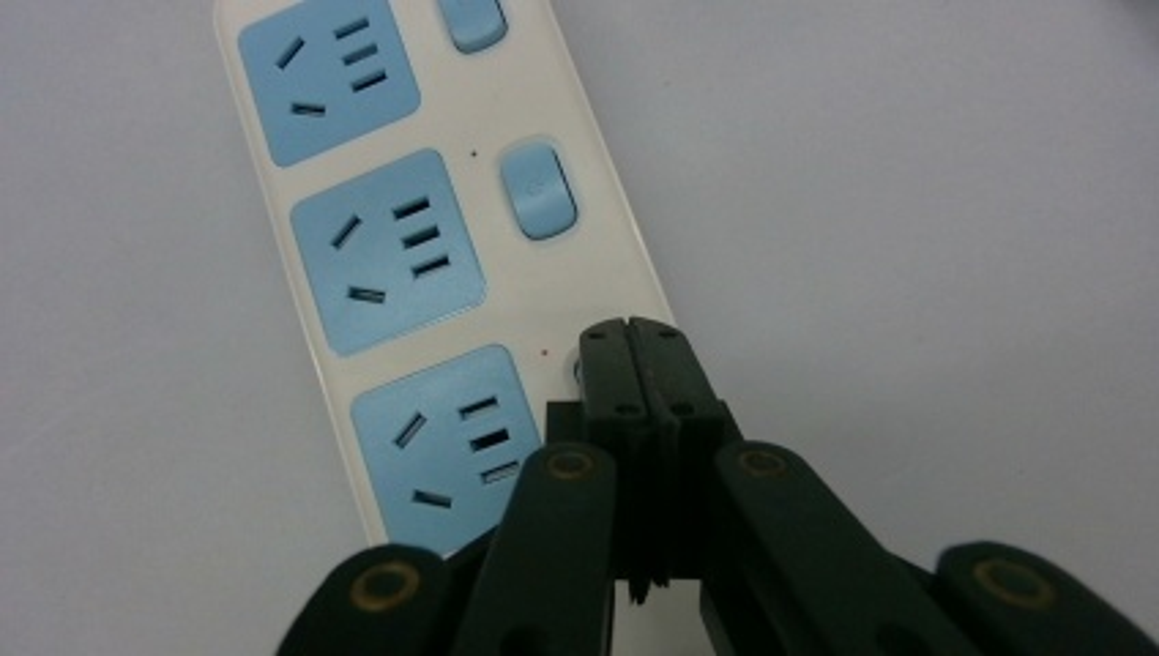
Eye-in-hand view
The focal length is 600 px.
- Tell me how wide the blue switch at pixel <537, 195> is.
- 1.2 cm
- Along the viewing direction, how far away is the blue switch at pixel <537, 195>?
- 11.5 cm
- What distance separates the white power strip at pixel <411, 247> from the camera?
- 12.0 cm
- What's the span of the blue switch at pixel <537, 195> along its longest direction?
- 1.9 cm
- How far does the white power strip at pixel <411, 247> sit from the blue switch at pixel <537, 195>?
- 2.8 cm
